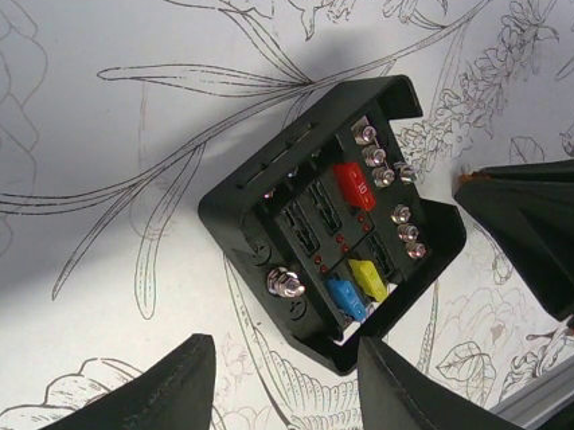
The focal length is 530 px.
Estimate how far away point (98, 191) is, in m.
0.172
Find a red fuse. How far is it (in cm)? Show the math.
Pixel: (358, 194)
Edge pixels: (343, 163), (365, 210)
Size in the image = √((365 - 343)² + (210 - 163)²) = 52 px
Physical size ≈ 2.0 cm
Distance from the camera = focal length · physical size / size in the image = 530 · 2.0 / 52 = 20.4 cm
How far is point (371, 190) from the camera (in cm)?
20.6
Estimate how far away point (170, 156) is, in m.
0.183
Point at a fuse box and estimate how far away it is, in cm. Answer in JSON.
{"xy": [324, 226], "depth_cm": 19.7}
